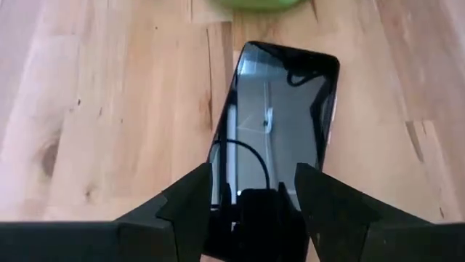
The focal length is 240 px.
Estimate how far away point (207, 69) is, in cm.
18.8
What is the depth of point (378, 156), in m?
0.158
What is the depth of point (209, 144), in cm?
16.8
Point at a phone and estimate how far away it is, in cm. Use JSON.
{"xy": [273, 134], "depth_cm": 16.3}
